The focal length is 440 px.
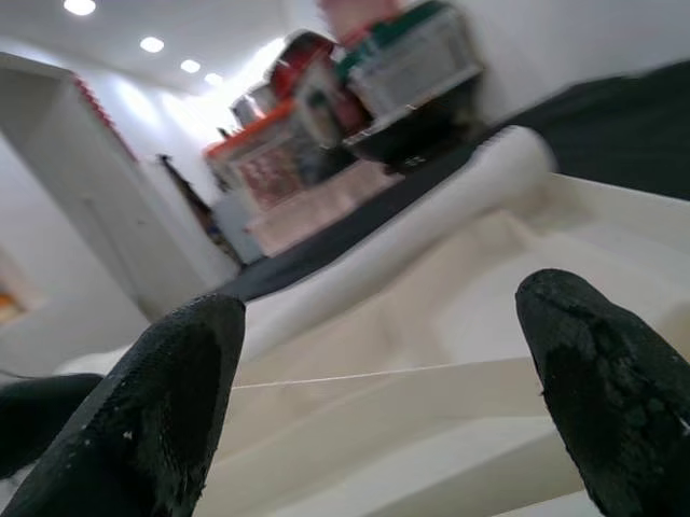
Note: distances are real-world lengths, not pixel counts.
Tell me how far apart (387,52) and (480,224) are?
0.758 m

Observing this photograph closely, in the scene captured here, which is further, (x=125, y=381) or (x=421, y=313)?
(x=421, y=313)

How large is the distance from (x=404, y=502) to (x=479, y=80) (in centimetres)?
101.1

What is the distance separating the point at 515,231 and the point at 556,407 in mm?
241

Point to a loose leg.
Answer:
[431,215]

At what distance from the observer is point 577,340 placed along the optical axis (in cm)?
7.5

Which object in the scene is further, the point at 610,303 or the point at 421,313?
the point at 421,313

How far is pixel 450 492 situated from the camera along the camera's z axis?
5.82 inches

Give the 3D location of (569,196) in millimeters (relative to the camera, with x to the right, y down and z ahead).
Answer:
(153, -41, 296)

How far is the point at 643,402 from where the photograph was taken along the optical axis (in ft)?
0.203

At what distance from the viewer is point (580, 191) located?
0.923ft

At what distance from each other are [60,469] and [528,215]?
31.1 cm

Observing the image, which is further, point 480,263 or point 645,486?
point 480,263

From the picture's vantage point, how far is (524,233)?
30.1 centimetres

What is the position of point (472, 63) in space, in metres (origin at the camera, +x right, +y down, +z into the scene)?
(0.281, -0.425, 0.952)

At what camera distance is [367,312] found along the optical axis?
0.289m

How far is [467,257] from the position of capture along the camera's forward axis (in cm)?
30.4

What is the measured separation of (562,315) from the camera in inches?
3.13
